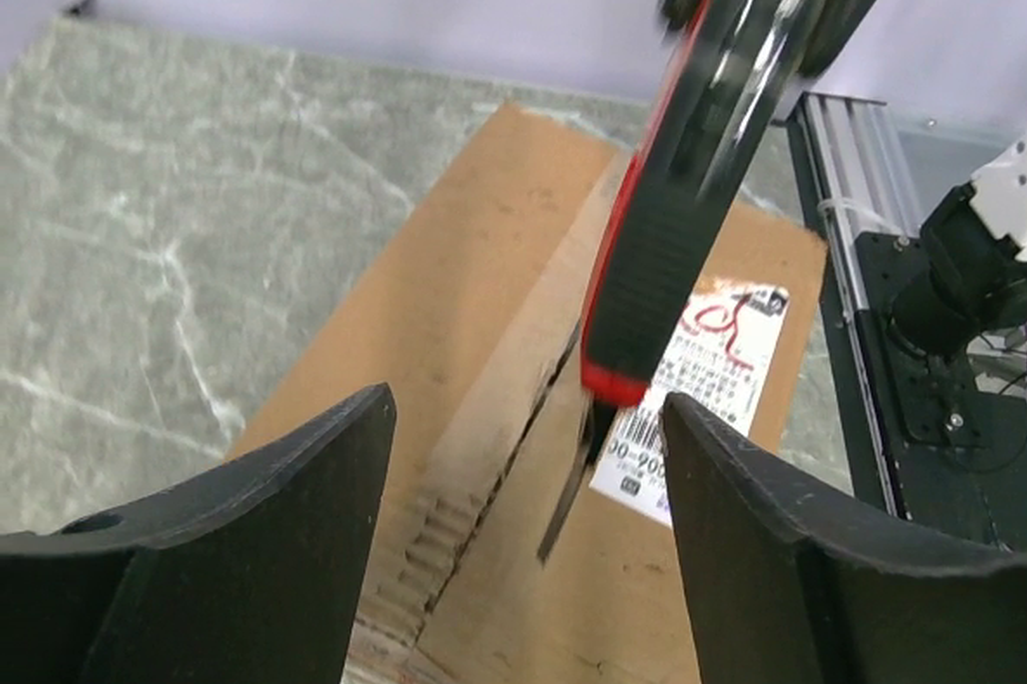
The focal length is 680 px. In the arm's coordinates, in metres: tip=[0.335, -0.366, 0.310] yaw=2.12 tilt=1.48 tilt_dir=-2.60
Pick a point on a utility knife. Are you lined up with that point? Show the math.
Utility knife: pixel (667, 236)
Going straight down, the gripper lands at: (503, 543)
Gap right in the picture ~ 0.019 m
Gap up in the picture ~ 0.007 m
Picture right, in the arm's axes = (cos(yaw), sin(yaw)) = (cos(2.12), sin(2.12)) = (-0.522, 0.853)
Picture up, in the arm's axes = (-sin(yaw), cos(yaw)) = (-0.853, -0.522)
Move = gap right * picture right + gap up * picture up = 0.019 * (-0.522, 0.853) + 0.007 * (-0.853, -0.522) = (-0.016, 0.013) m
New position = tip + move = (0.335, -0.366) + (-0.016, 0.013) = (0.319, -0.353) m
Distance to move = sqrt((-0.016)**2 + 0.013**2) = 0.021 m
Lined up (within 0.02 m)? 0.021 >= 0.02, so no
